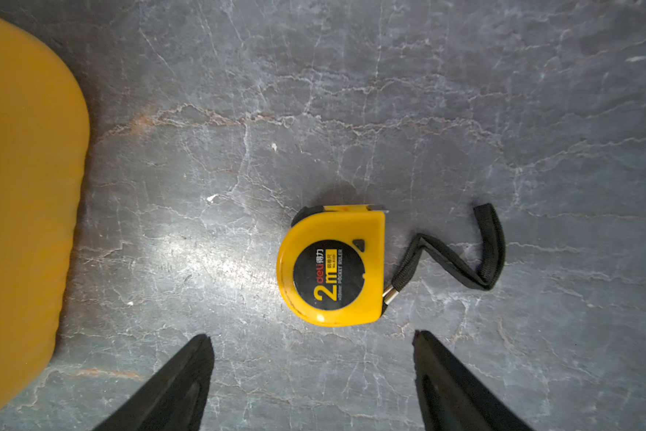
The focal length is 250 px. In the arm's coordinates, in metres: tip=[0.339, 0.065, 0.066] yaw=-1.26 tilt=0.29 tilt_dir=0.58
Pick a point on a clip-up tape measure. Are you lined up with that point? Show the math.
Clip-up tape measure: at (331, 251)
Going straight down, the gripper lands at: (317, 308)
Gap right in the picture ≈ 0.006 m
Gap up in the picture ≈ 0.029 m
Picture right, in the arm's axes = (cos(yaw), sin(yaw)) = (cos(-1.26), sin(-1.26)) = (0.306, -0.952)
Picture up, in the arm's axes = (-sin(yaw), cos(yaw)) = (0.952, 0.306)
Move = gap right · picture right + gap up · picture up = 0.006 · (0.306, -0.952) + 0.029 · (0.952, 0.306) = (0.029, 0.003) m
Target = tip + move = (0.339, 0.065) + (0.029, 0.003) = (0.368, 0.068) m
Length of the move = √(0.029² + 0.003²) = 0.029 m
Lined up (within 0.02 m)? 0.029 ≥ 0.02, so no
